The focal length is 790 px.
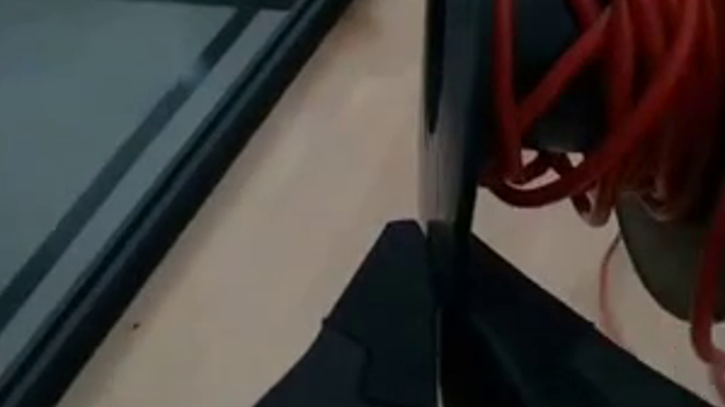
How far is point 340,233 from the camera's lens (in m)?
0.38

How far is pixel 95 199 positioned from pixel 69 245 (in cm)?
12.6

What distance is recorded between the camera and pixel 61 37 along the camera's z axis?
7.121 feet

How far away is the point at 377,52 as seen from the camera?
17.97 inches

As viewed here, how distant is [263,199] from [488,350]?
13.16 inches

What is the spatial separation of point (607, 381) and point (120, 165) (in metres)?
1.74

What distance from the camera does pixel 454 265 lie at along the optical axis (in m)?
0.09

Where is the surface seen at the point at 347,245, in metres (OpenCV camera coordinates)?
(-0.007, 0.019, 0.370)

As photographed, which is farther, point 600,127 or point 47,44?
point 47,44

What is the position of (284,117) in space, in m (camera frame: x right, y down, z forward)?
(-0.044, -0.049, 0.441)

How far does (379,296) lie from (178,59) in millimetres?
1940

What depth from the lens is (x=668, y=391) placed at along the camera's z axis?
64 millimetres

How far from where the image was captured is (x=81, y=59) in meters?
2.06

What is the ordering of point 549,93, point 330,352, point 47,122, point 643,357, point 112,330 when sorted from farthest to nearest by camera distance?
1. point 47,122
2. point 112,330
3. point 643,357
4. point 549,93
5. point 330,352

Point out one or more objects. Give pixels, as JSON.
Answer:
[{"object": "red cord", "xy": [621, 52]}]

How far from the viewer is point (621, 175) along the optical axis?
98 mm

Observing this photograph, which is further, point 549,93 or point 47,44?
point 47,44

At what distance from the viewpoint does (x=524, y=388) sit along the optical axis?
6.6cm
